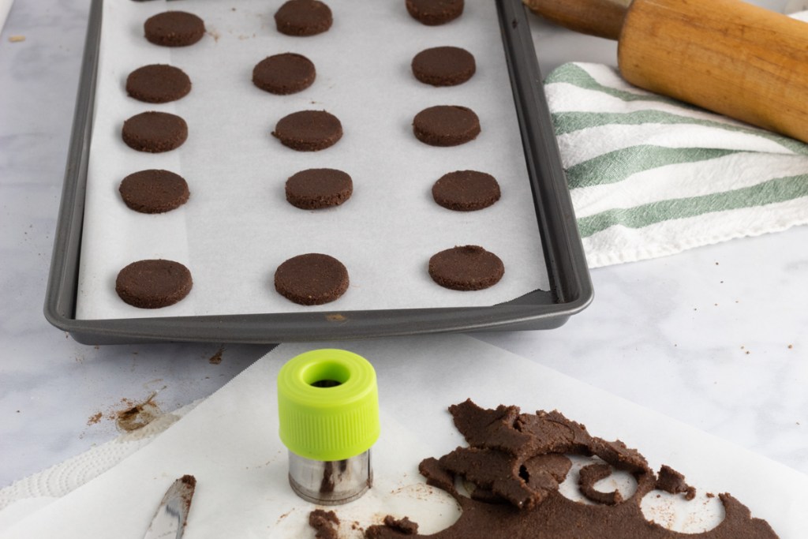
Q1. Test: the metal cookie cutter width greater than 2 cm? Write 1 for yes and 0 for no.
A1. 1

Q2. Judging true size rather than image size, which is larger, the chocolate cookie dough round @ (154, 282) or the metal cookie cutter? Answer in a sentence.
A2. The metal cookie cutter is larger.

Q3. which one closer to camera, the metal cookie cutter or the chocolate cookie dough round @ (154, 282)? Answer in a sentence.
A3. The metal cookie cutter is closer to the camera.

Q4. Work out how far the metal cookie cutter @ (328, 424) is from the chocolate cookie dough round @ (154, 282). A rough figure will do. Tell me briefly.
A4. approx 17 cm

